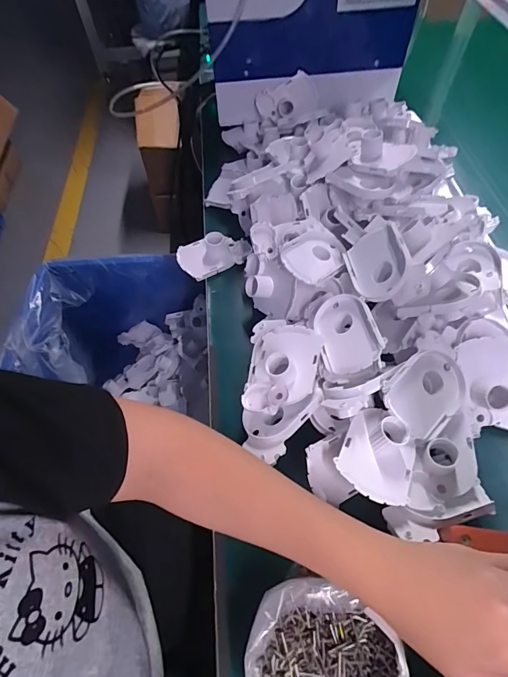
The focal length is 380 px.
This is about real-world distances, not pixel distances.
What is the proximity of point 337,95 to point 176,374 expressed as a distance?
1.969 feet

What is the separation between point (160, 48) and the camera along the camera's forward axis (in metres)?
1.412

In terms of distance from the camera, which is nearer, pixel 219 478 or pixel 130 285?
pixel 219 478

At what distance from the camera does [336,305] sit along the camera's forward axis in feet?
1.366

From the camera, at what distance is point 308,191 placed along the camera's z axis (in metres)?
0.513

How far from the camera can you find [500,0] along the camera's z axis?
0.948 meters

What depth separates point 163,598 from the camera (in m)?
0.485

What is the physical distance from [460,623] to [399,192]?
42.7cm

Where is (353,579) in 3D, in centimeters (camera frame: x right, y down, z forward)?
(7.1, 17.2, 26.9)

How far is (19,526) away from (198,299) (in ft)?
1.970

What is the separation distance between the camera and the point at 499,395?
0.358 meters

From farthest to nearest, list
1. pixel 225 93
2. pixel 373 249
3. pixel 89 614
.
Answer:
pixel 225 93
pixel 373 249
pixel 89 614

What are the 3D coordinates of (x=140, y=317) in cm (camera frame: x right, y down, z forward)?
(-26.3, -4.9, 87.1)

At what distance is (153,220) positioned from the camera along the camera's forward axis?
61.68 inches

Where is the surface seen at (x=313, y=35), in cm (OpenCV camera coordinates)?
(10.5, -53.6, 66.4)

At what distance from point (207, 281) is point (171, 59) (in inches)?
61.35

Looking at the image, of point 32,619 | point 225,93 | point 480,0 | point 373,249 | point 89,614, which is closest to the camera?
point 32,619

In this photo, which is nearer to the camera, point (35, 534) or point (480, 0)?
point (35, 534)

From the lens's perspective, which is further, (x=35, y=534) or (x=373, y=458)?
(x=373, y=458)

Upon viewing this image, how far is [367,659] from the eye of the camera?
276mm

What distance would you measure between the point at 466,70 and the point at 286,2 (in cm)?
99.3

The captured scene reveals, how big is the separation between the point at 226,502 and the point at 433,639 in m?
0.161

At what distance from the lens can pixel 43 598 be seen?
23.1 centimetres
